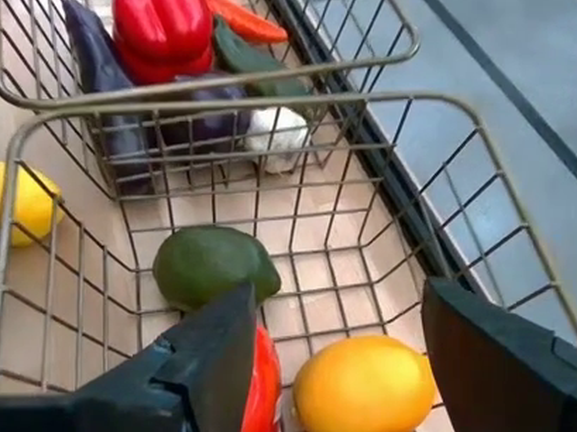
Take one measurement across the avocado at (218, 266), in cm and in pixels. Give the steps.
True span ~ 6.8 cm
Edge pixels: (154, 274), (269, 260)
Span in pixels = sqrt((269 - 154)**2 + (274 - 260)**2) = 116 px
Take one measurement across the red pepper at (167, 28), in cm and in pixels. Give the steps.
True span ~ 7.1 cm
Edge pixels: (114, 30), (212, 27)
Span in pixels = sqrt((212 - 114)**2 + (30 - 27)**2) = 98 px
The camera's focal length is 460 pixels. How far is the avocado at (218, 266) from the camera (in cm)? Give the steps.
Distance = focal length * true span / span in pixels = 460 * 6.8 / 116 = 27.0 cm
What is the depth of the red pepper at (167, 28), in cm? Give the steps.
Distance = focal length * true span / span in pixels = 460 * 7.1 / 98 = 33.3 cm
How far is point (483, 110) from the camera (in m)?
1.742
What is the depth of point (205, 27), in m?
0.347
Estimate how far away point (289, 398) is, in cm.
27.3
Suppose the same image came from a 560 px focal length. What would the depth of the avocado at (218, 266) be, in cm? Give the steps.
Distance = focal length * true span / span in pixels = 560 * 6.8 / 116 = 32.8 cm
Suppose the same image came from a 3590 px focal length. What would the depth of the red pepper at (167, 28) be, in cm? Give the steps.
Distance = focal length * true span / span in pixels = 3590 * 7.1 / 98 = 260.1 cm
